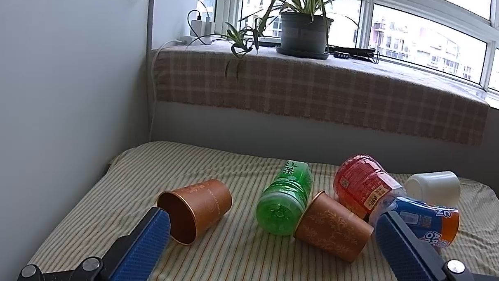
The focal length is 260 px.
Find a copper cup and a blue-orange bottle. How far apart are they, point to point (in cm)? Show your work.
Copper cup: at (196, 215), depth ≈ 26.7 cm
Blue-orange bottle: at (424, 221), depth ≈ 28.7 cm
Difference across the image ≈ 29.2 cm
Depth difference = 28.7 - 26.7 = 2.0 cm
Total distance = √(difference across the image² + depth difference²) = √(29.2² + 2.0²) = 29.3 cm
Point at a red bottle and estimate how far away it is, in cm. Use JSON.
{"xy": [364, 187], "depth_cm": 33.8}
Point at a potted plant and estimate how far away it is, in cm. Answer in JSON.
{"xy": [304, 27], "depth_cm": 59.5}
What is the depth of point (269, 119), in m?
0.597
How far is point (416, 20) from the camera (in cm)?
111.8
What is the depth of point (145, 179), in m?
0.394
